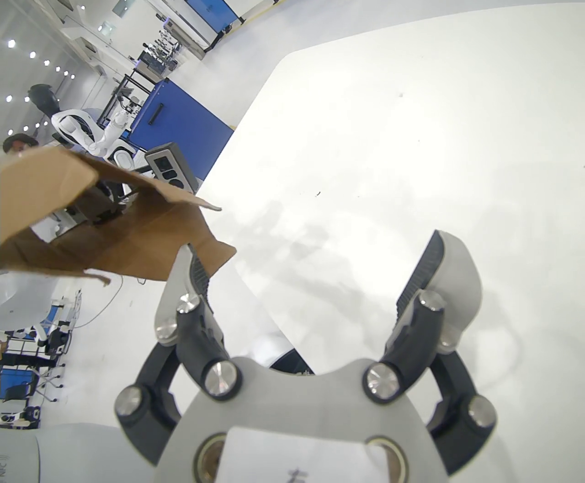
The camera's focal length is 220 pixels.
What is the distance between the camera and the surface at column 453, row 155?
I'd estimate 26.7 centimetres.
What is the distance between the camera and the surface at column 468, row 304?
I'd estimate 7.8 centimetres.
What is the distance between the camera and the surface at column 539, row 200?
I'd estimate 20.1 centimetres.
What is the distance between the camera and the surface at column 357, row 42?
I'd estimate 48.1 centimetres.
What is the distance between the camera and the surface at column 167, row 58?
I'd estimate 462.8 centimetres.
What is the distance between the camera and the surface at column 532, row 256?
I'd estimate 19.1 centimetres.
